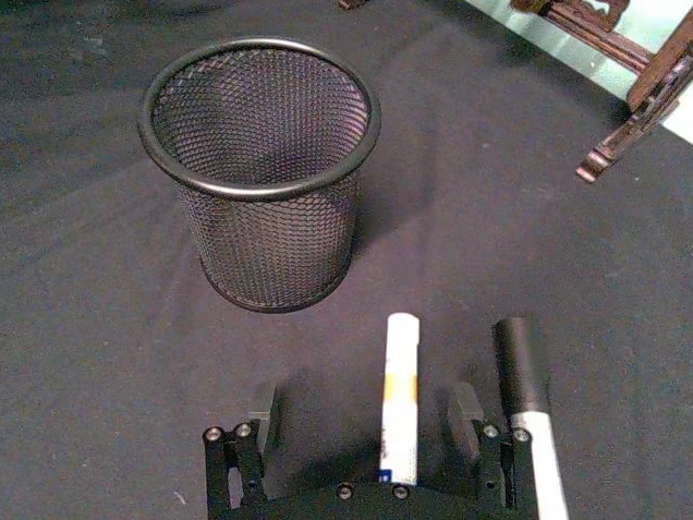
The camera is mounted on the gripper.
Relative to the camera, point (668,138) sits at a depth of 0.317 m.
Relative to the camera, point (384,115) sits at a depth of 0.305 m.
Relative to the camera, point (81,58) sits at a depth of 0.313 m.
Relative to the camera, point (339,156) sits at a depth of 0.209 m.
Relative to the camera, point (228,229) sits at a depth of 0.165 m.
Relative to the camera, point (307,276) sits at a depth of 0.199 m.
